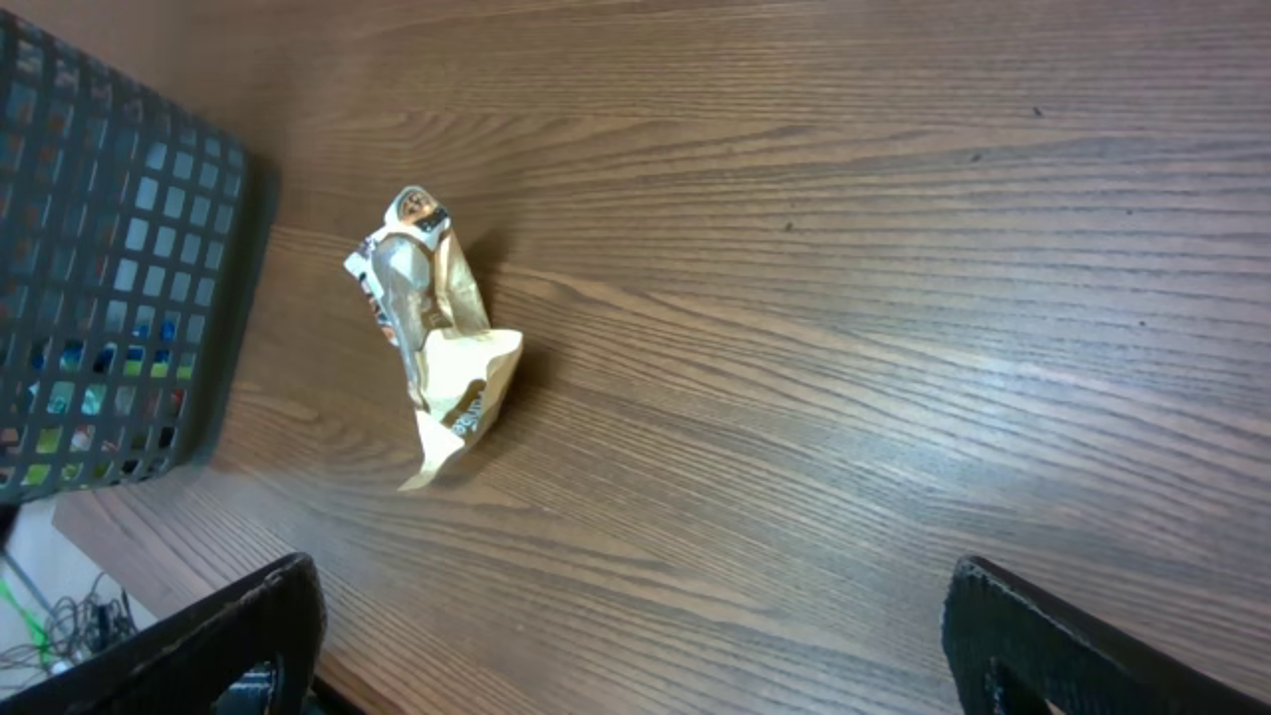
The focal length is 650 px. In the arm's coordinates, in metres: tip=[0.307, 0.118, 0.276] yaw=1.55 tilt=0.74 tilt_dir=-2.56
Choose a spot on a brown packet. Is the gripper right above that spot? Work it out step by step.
Brown packet: pixel (408, 267)
Spot straight below the gripper: (879, 497)
Error right in the picture ≈ -0.262 m
Error up in the picture ≈ 0.141 m
Picture right, in the arm's axes = (cos(yaw), sin(yaw)) = (cos(1.55), sin(1.55)) = (0.021, 1.000)
Picture up, in the arm's axes = (-sin(yaw), cos(yaw)) = (-1.000, 0.021)
Move = error right * picture right + error up * picture up = -0.262 * (0.021, 1.000) + 0.141 * (-1.000, 0.021) = (-0.147, -0.259) m
Goal = tip + move = (0.307, 0.118) + (-0.147, -0.259) = (0.160, -0.141) m
Distance to move = sqrt((-0.147)^2 + (-0.259)^2) = 0.298 m
Lined up (within 0.02 m)? 0.298 >= 0.02, so no
